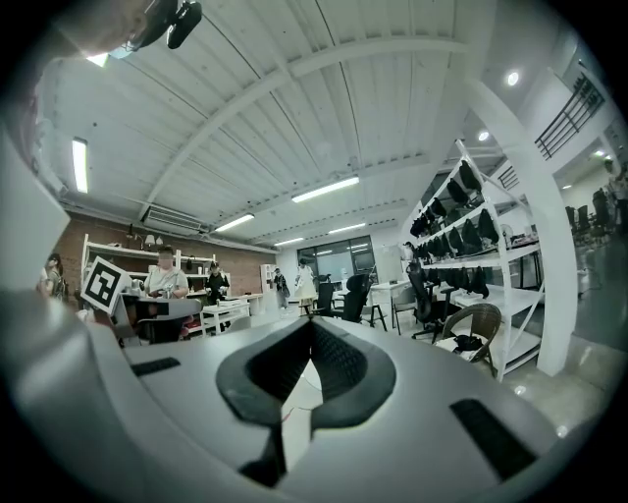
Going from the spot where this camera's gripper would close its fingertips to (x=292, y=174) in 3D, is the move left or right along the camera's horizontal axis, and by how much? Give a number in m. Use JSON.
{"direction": "left", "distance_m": 0.353}

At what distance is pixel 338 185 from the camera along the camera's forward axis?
2.25 metres

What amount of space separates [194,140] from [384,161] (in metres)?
2.79

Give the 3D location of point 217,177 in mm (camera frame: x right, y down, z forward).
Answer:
(-1614, -1156, 2091)

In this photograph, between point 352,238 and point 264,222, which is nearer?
point 264,222

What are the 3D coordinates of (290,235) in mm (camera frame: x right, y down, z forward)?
(-770, -372, 4954)

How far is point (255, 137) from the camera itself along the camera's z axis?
1555 millimetres

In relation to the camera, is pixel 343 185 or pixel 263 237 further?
pixel 263 237

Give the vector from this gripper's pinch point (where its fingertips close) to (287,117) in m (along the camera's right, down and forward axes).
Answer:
(-0.300, -1.537, 1.264)

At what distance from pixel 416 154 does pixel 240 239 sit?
5.68 meters

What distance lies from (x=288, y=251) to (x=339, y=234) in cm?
192.2

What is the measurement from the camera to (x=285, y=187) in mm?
2736

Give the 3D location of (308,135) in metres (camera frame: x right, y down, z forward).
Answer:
(-0.066, -1.451, 1.663)

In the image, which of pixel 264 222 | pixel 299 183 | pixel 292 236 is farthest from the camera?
pixel 292 236

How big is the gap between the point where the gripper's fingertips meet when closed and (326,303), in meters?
2.56

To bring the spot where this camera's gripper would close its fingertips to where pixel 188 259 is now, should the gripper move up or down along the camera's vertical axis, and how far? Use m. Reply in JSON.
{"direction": "down", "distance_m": 0.265}

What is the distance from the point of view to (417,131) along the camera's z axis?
1.56m

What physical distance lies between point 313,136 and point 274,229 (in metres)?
3.54

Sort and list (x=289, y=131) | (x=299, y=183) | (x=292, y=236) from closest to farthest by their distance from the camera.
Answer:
1. (x=289, y=131)
2. (x=299, y=183)
3. (x=292, y=236)

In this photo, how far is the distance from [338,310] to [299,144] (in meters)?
2.34

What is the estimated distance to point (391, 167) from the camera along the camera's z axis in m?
2.23

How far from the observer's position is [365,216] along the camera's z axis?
4410mm

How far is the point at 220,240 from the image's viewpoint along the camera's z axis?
4100mm

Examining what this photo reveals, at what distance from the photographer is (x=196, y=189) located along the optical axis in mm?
2207

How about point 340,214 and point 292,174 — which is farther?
point 340,214

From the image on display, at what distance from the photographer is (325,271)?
5.30 m

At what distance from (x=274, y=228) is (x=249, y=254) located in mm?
1686
